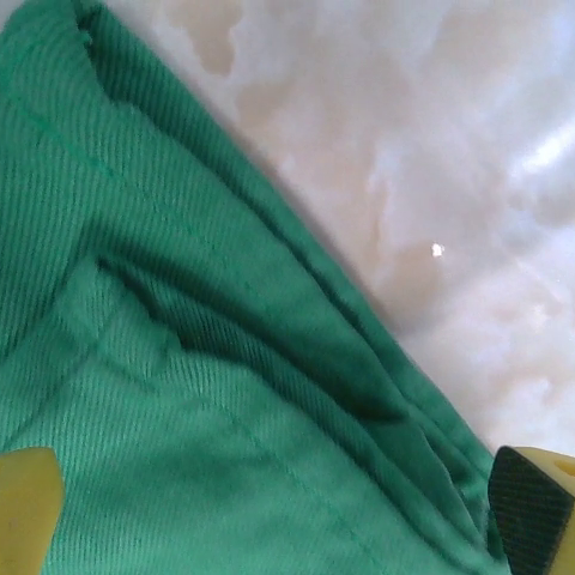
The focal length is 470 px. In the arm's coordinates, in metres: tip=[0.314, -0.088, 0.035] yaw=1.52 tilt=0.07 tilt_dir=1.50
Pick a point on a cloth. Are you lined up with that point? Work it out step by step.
Cloth: pixel (115, 300)
Where the gripper would land: (274, 410)
Offset right in the image ≈ -0.033 m
Offset up in the image ≈ 0.028 m
Image right, in the arm's axes = (cos(yaw), sin(yaw)) = (cos(1.52), sin(1.52)) = (0.051, 0.999)
Image up, in the arm's axes = (-sin(yaw), cos(yaw)) = (-0.999, 0.051)
Move = offset right * image right + offset up * image up = -0.033 * (0.051, 0.999) + 0.028 * (-0.999, 0.051) = (-0.030, -0.032) m
Target = tip + move = (0.314, -0.088) + (-0.030, -0.032) = (0.284, -0.120) m
Length of the move = sqrt((-0.030)^2 + (-0.032)^2) = 0.044 m
Lined up (within 0.02 m)? 0.044 >= 0.02, so no
